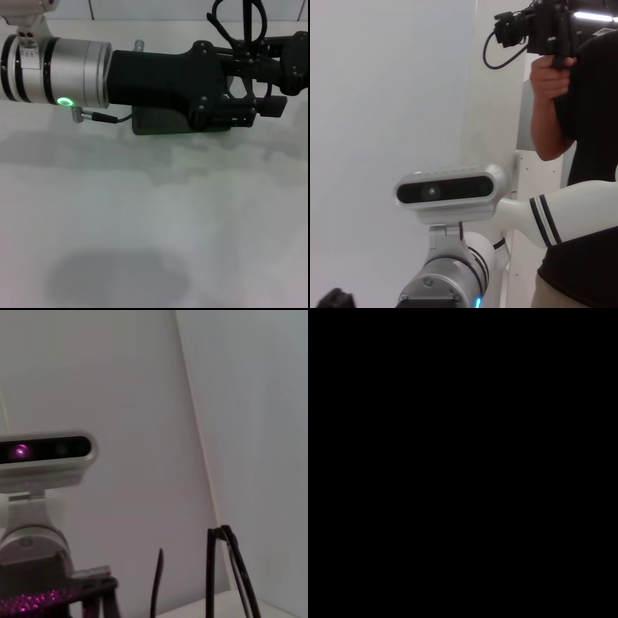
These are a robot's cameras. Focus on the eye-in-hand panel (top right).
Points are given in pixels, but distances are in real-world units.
Estimate the distance that separates the spot at pixel column 358, row 222 and the spot at pixel column 569, row 109. Write numbers in words.
Four hundred fifty-two millimetres.
How much is the distance from the spot at pixel column 312, row 82 to the spot at pixel column 400, row 252? Write numbers in words.
Three hundred twenty-seven millimetres.
What is the depth value of the spot at pixel column 312, row 82? Write numbers in words.
Six hundred fifty-seven millimetres.
Distance, the spot at pixel column 581, row 294 to the spot at pixel column 339, row 235? Write numbers in words.
Four hundred sixty-one millimetres.
Estimate the camera's range to the spot at pixel column 339, row 235. Write numbers in words.
Six hundred seventy-one millimetres.
Need to know the nearer one: the spot at pixel column 569, row 109 or the spot at pixel column 358, row 222.
The spot at pixel column 358, row 222.
If I'm looking through this camera, how far away is the spot at pixel column 400, row 252? Write numbers in words.
Six hundred seventy-four millimetres.
